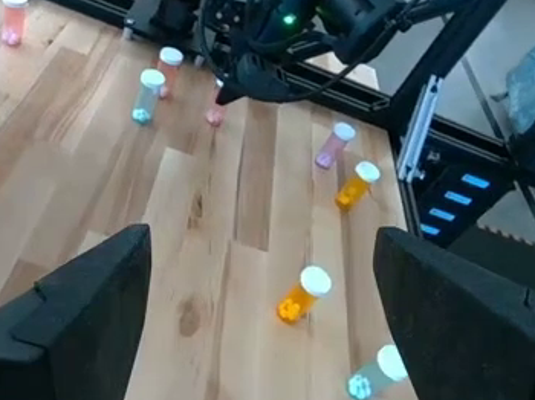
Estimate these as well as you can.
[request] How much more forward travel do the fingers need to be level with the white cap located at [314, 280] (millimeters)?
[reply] 271
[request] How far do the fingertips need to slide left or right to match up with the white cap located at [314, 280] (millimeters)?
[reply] right by 63
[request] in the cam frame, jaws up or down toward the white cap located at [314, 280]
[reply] down
